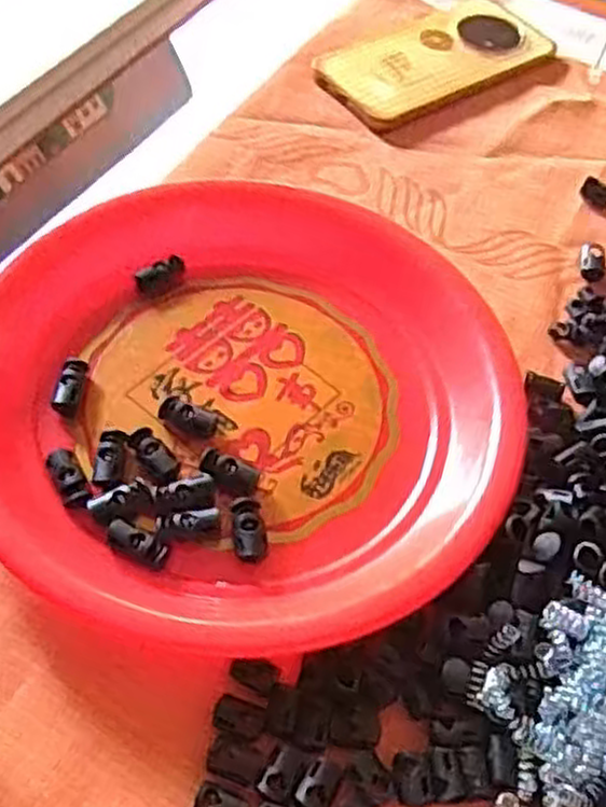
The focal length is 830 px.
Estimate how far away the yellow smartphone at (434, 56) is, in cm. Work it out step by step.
Opposite edges: (339, 101), (531, 24)
Physical size across the view ~ 13.8 cm
Size in pixels = sqrt((531 - 339)**2 + (101 - 24)**2) = 207 px
Distance from the camera = focal length * physical size / size in pixels = 830 * 13.8 / 207 = 55.3 cm
